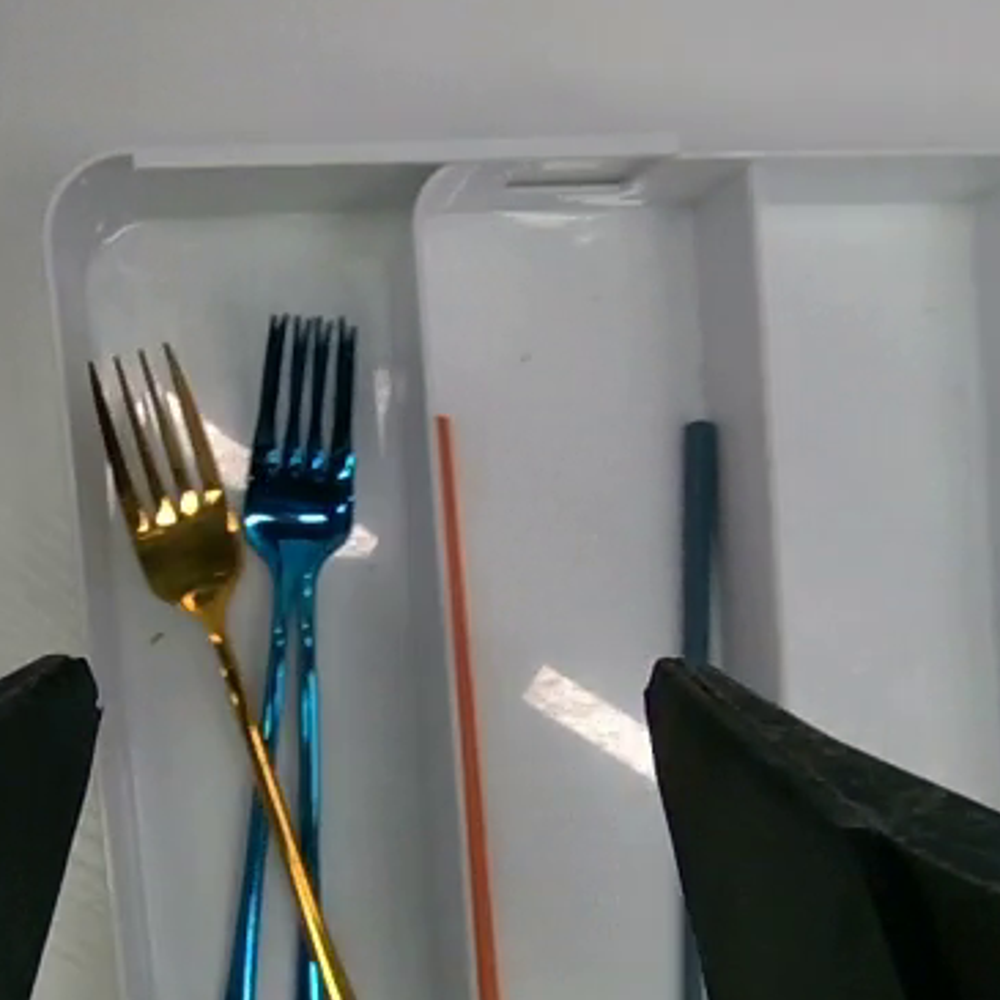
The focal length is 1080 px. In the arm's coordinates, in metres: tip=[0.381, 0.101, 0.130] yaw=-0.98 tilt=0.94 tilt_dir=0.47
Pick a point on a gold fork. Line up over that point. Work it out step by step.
Gold fork: pixel (242, 713)
Spot straight below the gripper: (311, 648)
Gap right in the image ≈ -0.016 m
Gap up in the image ≈ -0.015 m
Image right, in the arm's axes = (cos(yaw), sin(yaw)) = (cos(-0.98), sin(-0.98)) = (0.557, -0.830)
Image up, in the arm's axes = (-sin(yaw), cos(yaw)) = (0.830, 0.557)
Move = gap right · image right + gap up · image up = -0.016 · (0.557, -0.830) + (-0.015) · (0.830, 0.557) = (-0.021, 0.005) m
New position = tip + move = (0.381, 0.101) + (-0.021, 0.005) = (0.360, 0.106) m
Length of the move = √((-0.021)² + 0.005²) = 0.022 m
Lined up before the move (within 0.02 m)? 0.022 ≥ 0.02, so no
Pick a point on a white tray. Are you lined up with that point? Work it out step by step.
White tray: pixel (267, 163)
Spot straight below the gripper: (311, 648)
Gap right in the image ≈ -0.012 m
Gap up in the image ≈ 0.100 m
Image right, in the arm's axes = (cos(yaw), sin(yaw)) = (cos(-0.98), sin(-0.98)) = (0.557, -0.830)
Image up, in the arm's axes = (-sin(yaw), cos(yaw)) = (0.830, 0.557)
Move = gap right · image right + gap up · image up = -0.012 · (0.557, -0.830) + 0.100 · (0.830, 0.557) = (0.076, 0.066) m
New position = tip + move = (0.381, 0.101) + (0.076, 0.066) = (0.457, 0.167) m
Length of the move = √(0.076² + 0.066²) = 0.101 m
Lined up (within 0.02 m)? 0.101 ≥ 0.02, so no
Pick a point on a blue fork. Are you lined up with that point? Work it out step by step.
Blue fork: pixel (297, 519)
Spot straight below the gripper: (311, 648)
Gap right in the image ≈ -0.004 m
Gap up in the image ≈ 0.030 m
Image right, in the arm's axes = (cos(yaw), sin(yaw)) = (cos(-0.98), sin(-0.98)) = (0.557, -0.830)
Image up, in the arm's axes = (-sin(yaw), cos(yaw)) = (0.830, 0.557)
Move = gap right · image right + gap up · image up = -0.004 · (0.557, -0.830) + 0.030 · (0.830, 0.557) = (0.023, 0.020) m
New position = tip + move = (0.381, 0.101) + (0.023, 0.020) = (0.404, 0.121) m
Length of the move = √(0.023² + 0.020²) = 0.030 m
Lined up (within 0.02 m)? 0.030 ≥ 0.02, so no
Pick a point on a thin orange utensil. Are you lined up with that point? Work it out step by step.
Thin orange utensil: pixel (469, 795)
Spot straight below the gripper: (311, 648)
Gap right in the image ≈ 0.038 m
Gap up in the image ≈ -0.036 m
Image right, in the arm's axes = (cos(yaw), sin(yaw)) = (cos(-0.98), sin(-0.98)) = (0.557, -0.830)
Image up, in the arm's axes = (-sin(yaw), cos(yaw)) = (0.830, 0.557)
Move = gap right · image right + gap up · image up = 0.038 · (0.557, -0.830) + (-0.036) · (0.830, 0.557) = (-0.009, -0.052) m
New position = tip + move = (0.381, 0.101) + (-0.009, -0.052) = (0.372, 0.049) m
Length of the move = √((-0.009)² + (-0.052)²) = 0.053 m
Lined up (within 0.02 m)? 0.053 ≥ 0.02, so no
